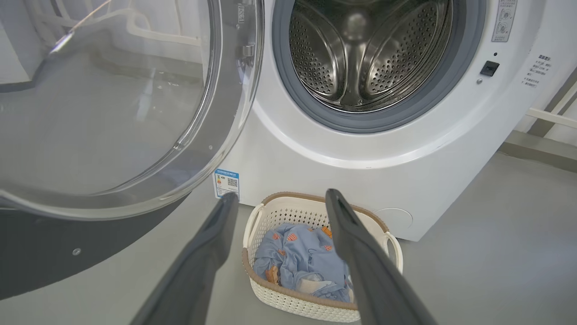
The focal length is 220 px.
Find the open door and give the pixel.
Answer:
(113, 113)

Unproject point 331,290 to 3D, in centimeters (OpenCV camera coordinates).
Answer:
(8.1, 23.6, 39.8)

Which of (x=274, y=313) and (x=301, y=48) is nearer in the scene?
(x=274, y=313)

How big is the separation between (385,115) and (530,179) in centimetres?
106.2

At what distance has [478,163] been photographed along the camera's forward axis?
408mm

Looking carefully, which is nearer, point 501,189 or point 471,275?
point 471,275

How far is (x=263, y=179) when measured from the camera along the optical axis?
0.53 meters

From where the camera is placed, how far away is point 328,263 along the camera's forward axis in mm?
427

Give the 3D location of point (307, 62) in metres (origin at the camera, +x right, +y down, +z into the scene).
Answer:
(0.057, -0.256, 0.591)

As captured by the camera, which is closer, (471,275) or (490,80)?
(490,80)

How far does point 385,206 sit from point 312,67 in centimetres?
40.2

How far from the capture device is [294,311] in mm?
405

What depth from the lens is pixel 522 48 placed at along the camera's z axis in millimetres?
298

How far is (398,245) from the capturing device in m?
0.41

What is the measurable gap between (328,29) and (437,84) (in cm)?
32.9

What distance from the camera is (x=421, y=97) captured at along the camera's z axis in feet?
1.24

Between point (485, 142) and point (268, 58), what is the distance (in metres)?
0.41

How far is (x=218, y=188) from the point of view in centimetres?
57.8
